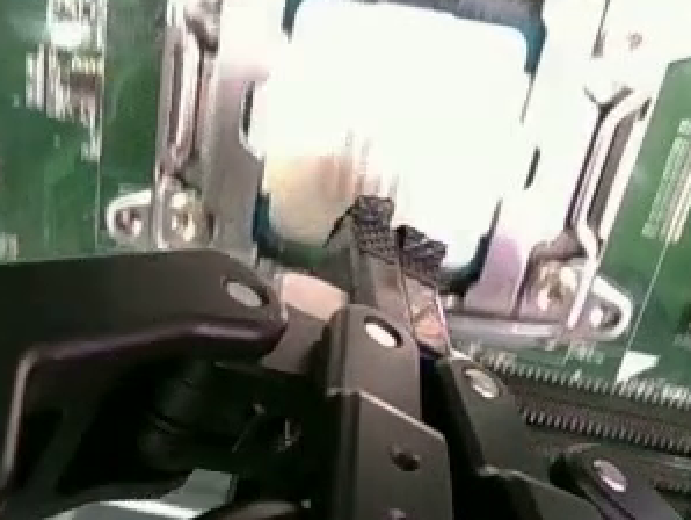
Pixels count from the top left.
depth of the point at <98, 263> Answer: Estimated at 10.3 centimeters.
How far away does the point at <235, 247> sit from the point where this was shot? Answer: It's about 17.4 centimeters away.
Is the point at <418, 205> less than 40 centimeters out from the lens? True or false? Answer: true
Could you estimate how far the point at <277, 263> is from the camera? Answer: Approximately 17.4 centimeters.
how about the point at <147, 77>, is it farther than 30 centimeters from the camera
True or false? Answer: false
